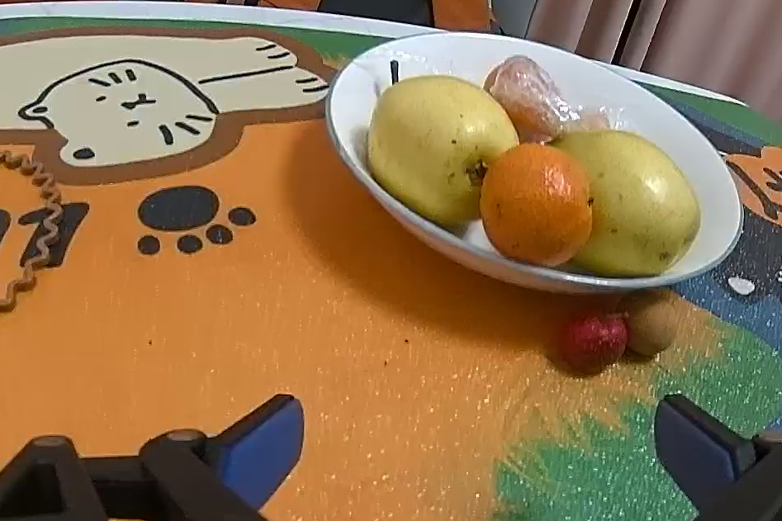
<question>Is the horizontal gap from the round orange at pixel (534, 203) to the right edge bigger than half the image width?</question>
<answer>No</answer>
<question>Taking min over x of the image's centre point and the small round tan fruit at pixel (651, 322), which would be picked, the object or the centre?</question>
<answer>The centre</answer>
